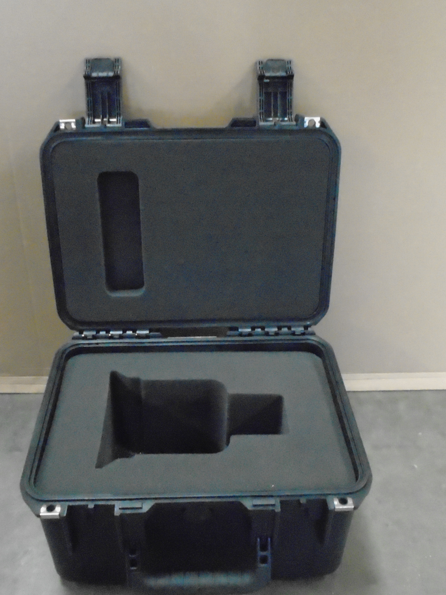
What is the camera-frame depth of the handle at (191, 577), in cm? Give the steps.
Edges: (130, 587), (271, 555)
True size parallel to the image plane ≈ 18.3 cm
Size in pixels = √((271 - 130)² + (587 - 555)²) = 145 px
Focal length ≈ 600 px
Distance from the camera = focal length × true size / size in pixels = 600 × 18.3 / 145 = 75.7 cm
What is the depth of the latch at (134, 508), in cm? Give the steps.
Edges: (114, 507), (153, 503)
True size parallel to the image plane ≈ 4.6 cm
Size in pixels = √((153 - 114)² + (507 - 503)²) = 39 px
Distance from the camera = focal length × true size / size in pixels = 600 × 4.6 / 39 = 70.8 cm
